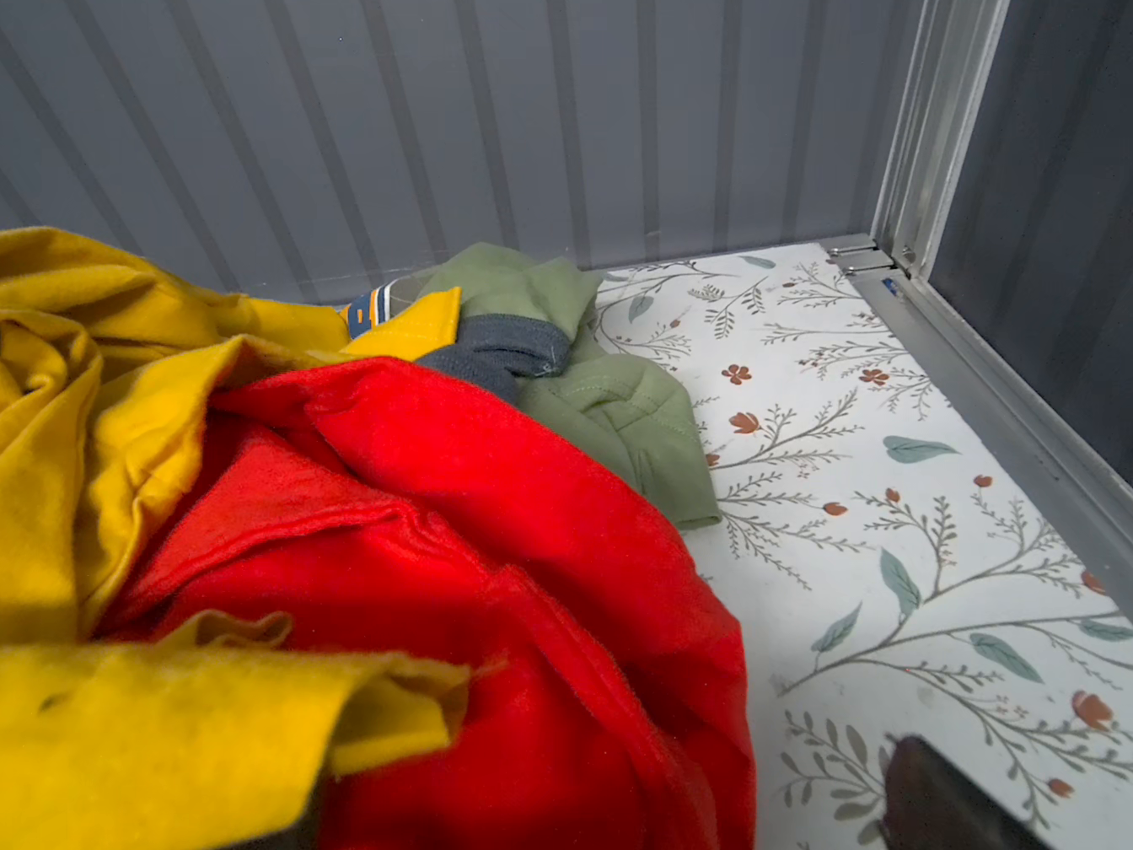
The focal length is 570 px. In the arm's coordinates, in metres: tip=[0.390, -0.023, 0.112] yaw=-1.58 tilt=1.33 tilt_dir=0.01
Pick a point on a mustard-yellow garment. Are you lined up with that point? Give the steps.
Mustard-yellow garment: at (29, 362)
Where the gripper would land if lowered straight down: (610, 813)
Error right in the picture ≈ -0.153 m
Error up in the picture ≈ 0.092 m
Picture right, in the arm's axes = (cos(yaw), sin(yaw)) = (cos(-1.58), sin(-1.58)) = (-0.009, -1.000)
Picture up, in the arm's axes = (-sin(yaw), cos(yaw)) = (1.000, -0.009)
Move = error right × picture right + error up × picture up = -0.153 × (-0.009, -1.000) + 0.092 × (1.000, -0.009) = (0.093, 0.152) m
Target = tip + move = (0.390, -0.023) + (0.093, 0.152) = (0.483, 0.129) m
Length of the move = √(0.093² + 0.152²) = 0.178 m
Lined up (within 0.02 m)? 0.178 ≥ 0.02, so no
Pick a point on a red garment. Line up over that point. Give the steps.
Red garment: at (389, 509)
Where the gripper would land if lowered straight down: (610, 813)
Error right in the picture ≈ -0.046 m
Error up in the picture ≈ 0.049 m
Picture right, in the arm's axes = (cos(yaw), sin(yaw)) = (cos(-1.58), sin(-1.58)) = (-0.009, -1.000)
Picture up, in the arm's axes = (-sin(yaw), cos(yaw)) = (1.000, -0.009)
Move = error right × picture right + error up × picture up = -0.046 × (-0.009, -1.000) + 0.049 × (1.000, -0.009) = (0.049, 0.046) m
Target = tip + move = (0.390, -0.023) + (0.049, 0.046) = (0.439, 0.023) m
Length of the move = √(0.049² + 0.046²) = 0.067 m
Lined up to begin with (within 0.02 m)? 0.067 ≥ 0.02, so no
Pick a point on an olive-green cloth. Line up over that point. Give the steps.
Olive-green cloth: at (614, 404)
Where the gripper would land if lowered straight down: (610, 813)
Error right in the picture ≈ 0.001 m
Error up in the picture ≈ 0.176 m
Picture right, in the arm's axes = (cos(yaw), sin(yaw)) = (cos(-1.58), sin(-1.58)) = (-0.009, -1.000)
Picture up, in the arm's axes = (-sin(yaw), cos(yaw)) = (1.000, -0.009)
Move = error right × picture right + error up × picture up = 0.001 × (-0.009, -1.000) + 0.176 × (1.000, -0.009) = (0.176, -0.003) m
Target = tip + move = (0.390, -0.023) + (0.176, -0.003) = (0.566, -0.026) m
Length of the move = √(0.176² + (-0.003)²) = 0.176 m
Lined up to begin with (within 0.02 m)? 0.176 ≥ 0.02, so no
